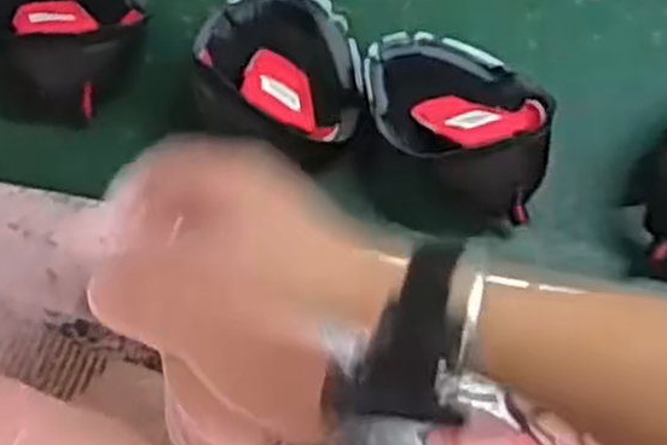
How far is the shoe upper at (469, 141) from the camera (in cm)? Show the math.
Edge pixels: (460, 41), (460, 222)
Actual span ~ 13.2 cm
Apparent span = 222 - 41 = 181 px
Focal length ~ 960 px
Distance = focal length * actual span / apparent span = 960 * 13.2 / 181 = 70.0 cm
